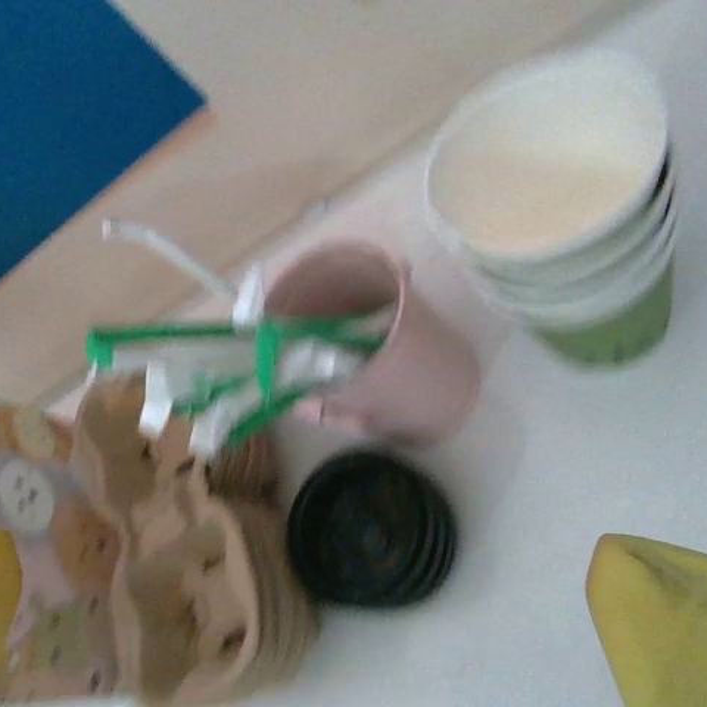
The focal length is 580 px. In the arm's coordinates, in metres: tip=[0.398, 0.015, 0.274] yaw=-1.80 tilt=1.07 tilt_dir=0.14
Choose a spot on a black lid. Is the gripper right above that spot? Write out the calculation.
Black lid: pixel (371, 528)
Spot straight below the gripper: (597, 629)
Gap right in the picture ~ -0.104 m
Gap up in the picture ~ 0.056 m
Picture right, in the arm's axes = (cos(yaw), sin(yaw)) = (cos(-1.80), sin(-1.80)) = (-0.227, -0.974)
Picture up, in the arm's axes = (-sin(yaw), cos(yaw)) = (0.974, -0.227)
Move = gap right * picture right + gap up * picture up = -0.104 * (-0.227, -0.974) + 0.056 * (0.974, -0.227) = (0.078, 0.089) m
Goal = tip + move = (0.398, 0.015) + (0.078, 0.089) = (0.476, 0.104) m
Distance to move = sqrt(0.078**2 + 0.089**2) = 0.118 m
Lined up (within 0.02 m)? 0.118 >= 0.02, so no
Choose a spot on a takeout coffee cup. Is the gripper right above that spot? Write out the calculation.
Takeout coffee cup: pixel (557, 206)
Spot straight below the gripper: (597, 629)
Gap right in the picture ~ 0.042 m (measured parallel to the ground, though from here the point appears left of the landing spot)
Gap up in the picture ~ 0.142 m
Picture right, in the arm's axes = (cos(yaw), sin(yaw)) = (cos(-1.80), sin(-1.80)) = (-0.227, -0.974)
Picture up, in the arm's axes = (-sin(yaw), cos(yaw)) = (0.974, -0.227)
Move = gap right * picture right + gap up * picture up = 0.042 * (-0.227, -0.974) + 0.142 * (0.974, -0.227) = (0.129, -0.073) m
Goal = tip + move = (0.398, 0.015) + (0.129, -0.073) = (0.527, -0.058) m
Distance to move = sqrt(0.129**2 + (-0.073)**2) = 0.148 m
Lined up (within 0.02 m)? 0.148 >= 0.02, so no
